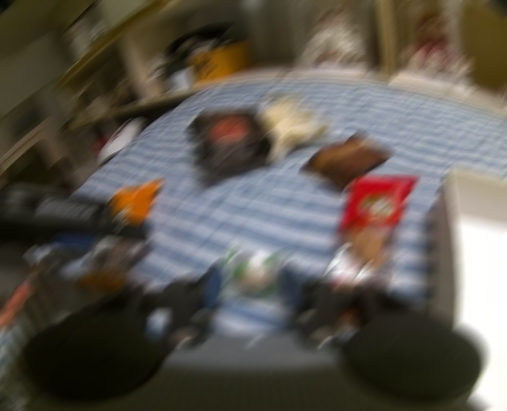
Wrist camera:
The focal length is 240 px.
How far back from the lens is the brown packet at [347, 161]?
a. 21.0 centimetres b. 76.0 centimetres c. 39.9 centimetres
a
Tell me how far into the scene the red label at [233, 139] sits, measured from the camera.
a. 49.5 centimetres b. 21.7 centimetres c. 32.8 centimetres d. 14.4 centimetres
b
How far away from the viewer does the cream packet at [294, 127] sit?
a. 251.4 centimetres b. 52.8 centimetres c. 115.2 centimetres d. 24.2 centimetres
d
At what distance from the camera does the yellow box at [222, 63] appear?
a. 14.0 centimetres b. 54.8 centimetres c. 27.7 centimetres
b
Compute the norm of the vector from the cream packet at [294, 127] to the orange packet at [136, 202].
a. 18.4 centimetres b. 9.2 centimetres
a
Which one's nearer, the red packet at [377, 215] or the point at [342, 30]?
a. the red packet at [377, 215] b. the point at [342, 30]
a
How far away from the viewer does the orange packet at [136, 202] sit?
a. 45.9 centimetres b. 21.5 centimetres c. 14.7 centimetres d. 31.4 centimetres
b
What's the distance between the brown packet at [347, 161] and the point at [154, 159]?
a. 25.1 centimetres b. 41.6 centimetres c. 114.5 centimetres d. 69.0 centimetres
a
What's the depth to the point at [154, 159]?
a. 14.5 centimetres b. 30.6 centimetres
b
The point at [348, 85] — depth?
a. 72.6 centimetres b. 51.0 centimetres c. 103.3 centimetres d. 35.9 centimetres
d
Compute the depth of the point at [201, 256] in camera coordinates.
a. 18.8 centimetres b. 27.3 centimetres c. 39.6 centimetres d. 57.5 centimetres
a
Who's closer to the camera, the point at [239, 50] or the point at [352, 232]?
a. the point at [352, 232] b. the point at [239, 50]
a
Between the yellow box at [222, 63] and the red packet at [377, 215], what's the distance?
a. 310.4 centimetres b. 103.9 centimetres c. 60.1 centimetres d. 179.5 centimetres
c
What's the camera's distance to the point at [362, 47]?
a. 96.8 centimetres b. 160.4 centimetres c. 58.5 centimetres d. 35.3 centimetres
d
